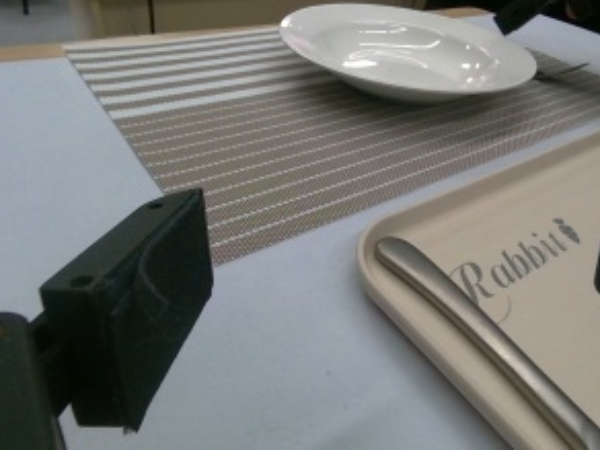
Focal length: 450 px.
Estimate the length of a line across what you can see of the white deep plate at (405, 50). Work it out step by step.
True size ≈ 19.8 cm
Opposite edges: (280, 33), (534, 76)
Apparent size = √((534 - 280)² + (76 - 33)²) = 258 px
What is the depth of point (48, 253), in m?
0.187
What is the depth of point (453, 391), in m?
0.159
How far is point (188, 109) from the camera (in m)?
0.304
